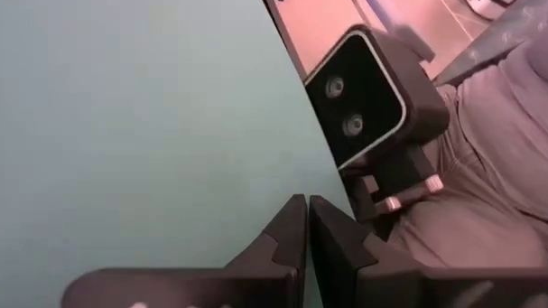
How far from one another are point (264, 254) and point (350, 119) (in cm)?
6.0

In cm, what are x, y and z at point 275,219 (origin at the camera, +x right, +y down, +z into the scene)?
(0.1, 1.8, 8.2)

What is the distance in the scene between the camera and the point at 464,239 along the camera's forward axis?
0.373 meters

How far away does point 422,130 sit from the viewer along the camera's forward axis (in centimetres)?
9.1

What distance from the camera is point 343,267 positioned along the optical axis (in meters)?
0.065

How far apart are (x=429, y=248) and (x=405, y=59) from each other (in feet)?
1.116

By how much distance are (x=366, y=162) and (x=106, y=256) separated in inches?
3.31

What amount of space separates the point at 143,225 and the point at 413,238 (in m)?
0.386

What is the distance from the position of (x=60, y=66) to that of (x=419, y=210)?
467 mm

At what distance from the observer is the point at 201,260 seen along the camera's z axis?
8.9 centimetres

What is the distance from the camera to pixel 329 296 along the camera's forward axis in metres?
0.077

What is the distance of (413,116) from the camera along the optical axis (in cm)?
8.5

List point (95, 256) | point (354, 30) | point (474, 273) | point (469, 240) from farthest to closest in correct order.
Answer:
1. point (469, 240)
2. point (354, 30)
3. point (95, 256)
4. point (474, 273)

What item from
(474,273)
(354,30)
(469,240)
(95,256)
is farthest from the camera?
(469,240)

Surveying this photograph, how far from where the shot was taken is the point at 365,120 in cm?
9.8

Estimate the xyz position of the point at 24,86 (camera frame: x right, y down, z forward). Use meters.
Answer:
(-0.076, -0.021, 0.091)

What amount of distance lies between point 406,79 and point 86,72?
10.6 centimetres

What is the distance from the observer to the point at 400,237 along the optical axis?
39.6 cm

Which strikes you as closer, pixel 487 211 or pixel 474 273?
pixel 474 273

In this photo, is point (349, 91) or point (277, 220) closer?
point (277, 220)

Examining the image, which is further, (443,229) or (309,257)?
(443,229)

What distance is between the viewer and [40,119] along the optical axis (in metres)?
0.088

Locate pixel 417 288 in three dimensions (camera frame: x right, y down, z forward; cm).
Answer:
(1.8, 1.7, 3.7)
